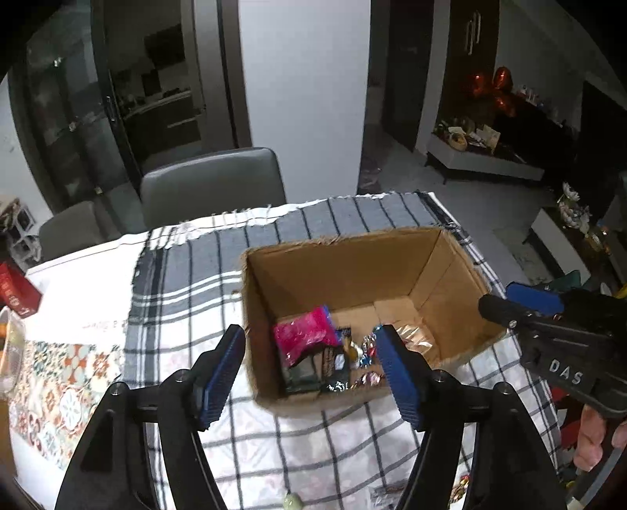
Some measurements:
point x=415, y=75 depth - 182 centimetres
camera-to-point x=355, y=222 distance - 49 centimetres
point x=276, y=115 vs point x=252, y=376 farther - point x=276, y=115
